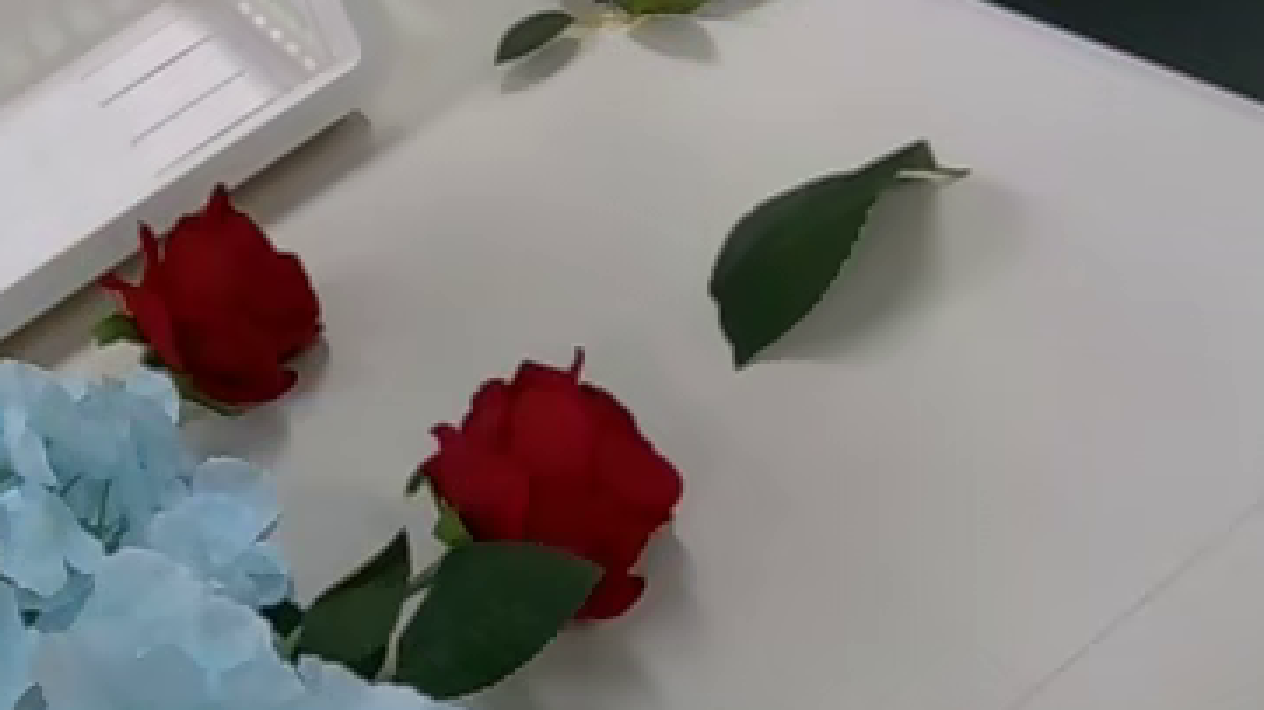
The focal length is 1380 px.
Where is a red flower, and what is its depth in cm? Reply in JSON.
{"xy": [544, 456], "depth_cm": 39.8}
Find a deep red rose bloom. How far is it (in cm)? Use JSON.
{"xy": [215, 299], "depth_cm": 52.8}
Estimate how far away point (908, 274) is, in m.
0.477
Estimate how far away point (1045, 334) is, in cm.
43.9
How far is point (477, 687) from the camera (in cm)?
38.6
